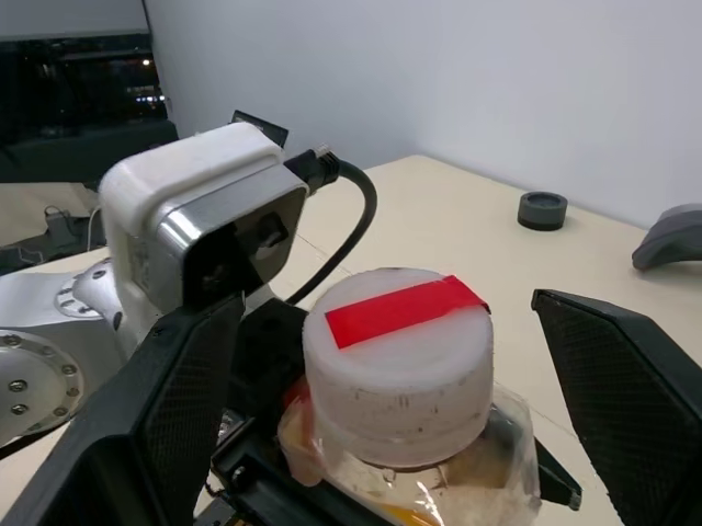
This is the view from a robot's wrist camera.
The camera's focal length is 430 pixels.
Input: Tell me which of the white cap at (396,355) and the spot at (289,416) sits nearer to the lens. Tell me briefly.
Output: the white cap at (396,355)
Input: Tell me which of the spot at (272,471) and the spot at (569,359) sits nearer to the lens. Tell me briefly.
Output: the spot at (569,359)
Input: Tell me which of the spot at (204,327) and the spot at (170,163) sits nearer to the lens. Tell me briefly.
Output: the spot at (204,327)
